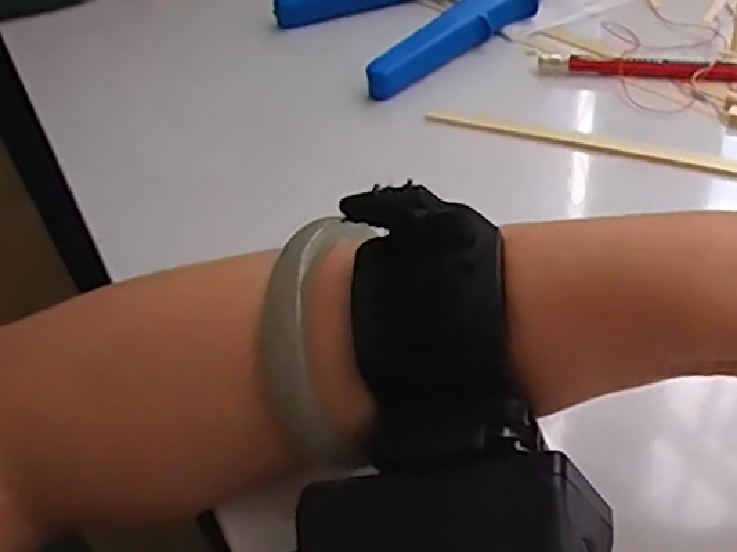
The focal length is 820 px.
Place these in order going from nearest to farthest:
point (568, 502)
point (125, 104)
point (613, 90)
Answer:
point (568, 502) < point (613, 90) < point (125, 104)

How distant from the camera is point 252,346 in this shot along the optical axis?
0.656ft

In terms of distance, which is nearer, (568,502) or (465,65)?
(568,502)

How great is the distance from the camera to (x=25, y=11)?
481 millimetres

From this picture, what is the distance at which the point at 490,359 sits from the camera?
186mm

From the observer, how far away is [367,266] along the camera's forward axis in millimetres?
193

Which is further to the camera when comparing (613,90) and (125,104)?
(125,104)

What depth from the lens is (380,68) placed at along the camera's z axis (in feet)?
1.256

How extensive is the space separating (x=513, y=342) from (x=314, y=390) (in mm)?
49

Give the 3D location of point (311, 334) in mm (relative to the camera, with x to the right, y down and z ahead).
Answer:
(-13, 13, 194)

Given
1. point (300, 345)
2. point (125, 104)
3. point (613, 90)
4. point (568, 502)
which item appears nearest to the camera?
point (568, 502)

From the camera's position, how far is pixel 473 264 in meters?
0.179

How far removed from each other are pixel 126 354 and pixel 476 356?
87 millimetres

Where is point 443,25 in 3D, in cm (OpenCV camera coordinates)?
(3.7, -12.4, 40.3)

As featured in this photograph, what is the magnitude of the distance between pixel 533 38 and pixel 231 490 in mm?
282

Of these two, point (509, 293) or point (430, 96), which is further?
point (430, 96)

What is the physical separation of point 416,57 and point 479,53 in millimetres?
34

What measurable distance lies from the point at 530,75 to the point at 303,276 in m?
0.232

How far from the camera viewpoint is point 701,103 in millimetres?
354

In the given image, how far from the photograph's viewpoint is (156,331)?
0.209 metres

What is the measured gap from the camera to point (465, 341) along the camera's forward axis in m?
0.184

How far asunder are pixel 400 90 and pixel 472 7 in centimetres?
6.2

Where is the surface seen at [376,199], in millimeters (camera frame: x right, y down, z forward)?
(2, -17, 181)
